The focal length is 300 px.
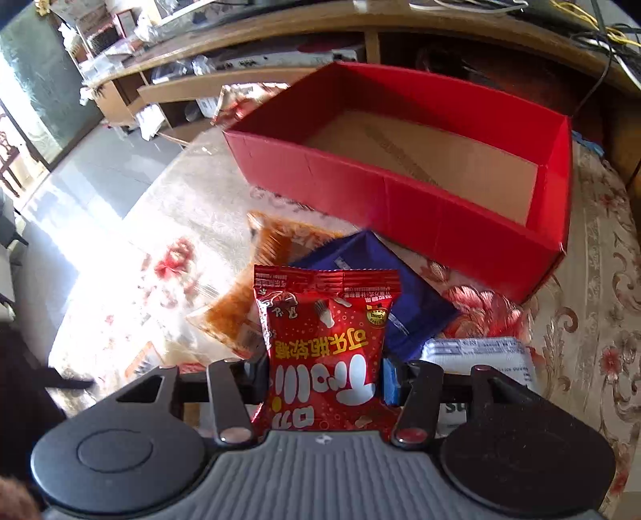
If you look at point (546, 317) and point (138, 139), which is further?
point (138, 139)

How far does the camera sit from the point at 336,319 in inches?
4.74

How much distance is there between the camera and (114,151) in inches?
52.59

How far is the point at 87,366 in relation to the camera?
0.224 meters

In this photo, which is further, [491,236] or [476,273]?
[476,273]

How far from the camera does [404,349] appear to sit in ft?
0.582

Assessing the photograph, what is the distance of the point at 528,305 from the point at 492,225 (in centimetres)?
8.2

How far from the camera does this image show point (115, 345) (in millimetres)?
229

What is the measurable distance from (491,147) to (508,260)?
0.182m

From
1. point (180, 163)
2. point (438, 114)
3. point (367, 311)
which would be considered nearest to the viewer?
point (367, 311)

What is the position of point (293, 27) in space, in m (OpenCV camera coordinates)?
(-0.041, -0.334, 0.290)

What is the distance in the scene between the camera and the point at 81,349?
0.235 meters

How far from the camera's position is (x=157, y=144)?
3.748 ft

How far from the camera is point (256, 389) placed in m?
0.093

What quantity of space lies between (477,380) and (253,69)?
0.513m

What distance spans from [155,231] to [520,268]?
0.340m

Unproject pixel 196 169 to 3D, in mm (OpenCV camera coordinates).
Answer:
(-161, -137, 335)

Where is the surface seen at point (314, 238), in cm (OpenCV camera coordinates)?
(-0.7, -3.0, 22.7)

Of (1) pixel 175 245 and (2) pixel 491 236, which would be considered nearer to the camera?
(2) pixel 491 236

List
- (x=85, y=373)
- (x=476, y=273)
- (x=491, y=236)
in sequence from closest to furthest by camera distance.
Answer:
(x=491, y=236) → (x=476, y=273) → (x=85, y=373)

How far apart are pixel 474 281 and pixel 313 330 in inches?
5.50

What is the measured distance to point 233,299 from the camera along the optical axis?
190 millimetres

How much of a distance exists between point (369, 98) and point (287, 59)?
0.617 ft
